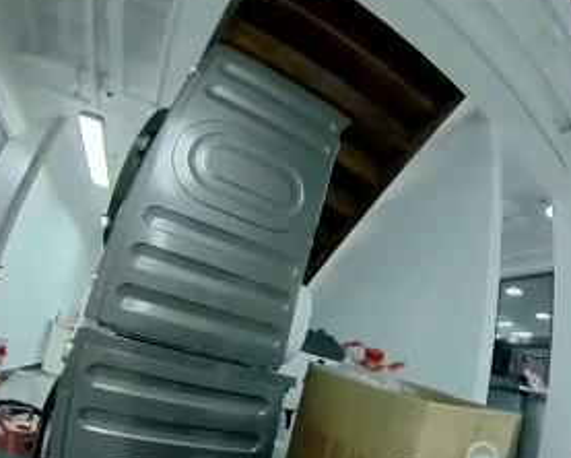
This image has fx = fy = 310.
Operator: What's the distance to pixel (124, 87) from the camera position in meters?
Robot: 2.23 metres
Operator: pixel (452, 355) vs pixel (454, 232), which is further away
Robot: Pixel (454, 232)
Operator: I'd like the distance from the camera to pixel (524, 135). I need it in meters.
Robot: 1.55 metres
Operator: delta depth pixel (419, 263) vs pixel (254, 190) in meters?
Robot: 0.75 metres
